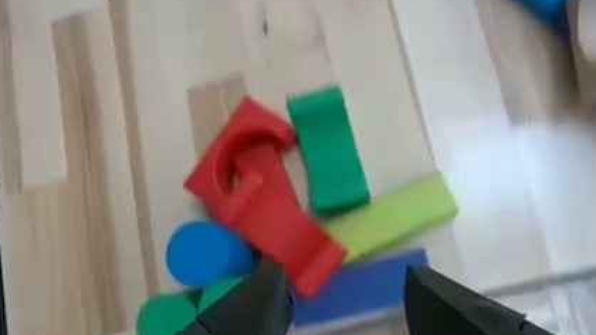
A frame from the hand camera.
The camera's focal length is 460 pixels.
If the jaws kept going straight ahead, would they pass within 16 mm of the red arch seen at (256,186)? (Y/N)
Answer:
N
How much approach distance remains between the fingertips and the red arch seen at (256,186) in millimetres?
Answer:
114
